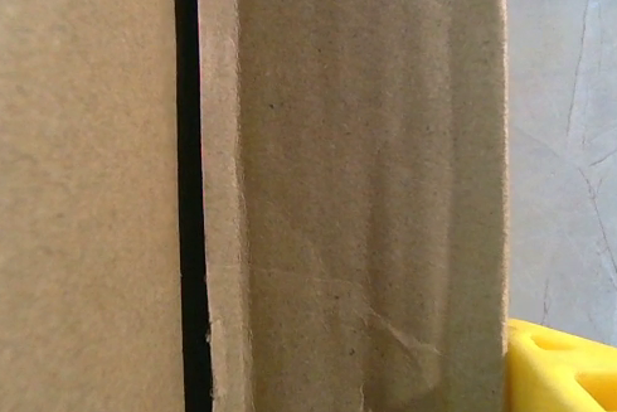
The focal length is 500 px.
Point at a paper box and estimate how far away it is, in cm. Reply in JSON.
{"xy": [354, 173], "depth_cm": 7.4}
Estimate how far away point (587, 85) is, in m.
0.221
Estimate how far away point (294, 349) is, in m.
0.075
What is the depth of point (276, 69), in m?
0.074
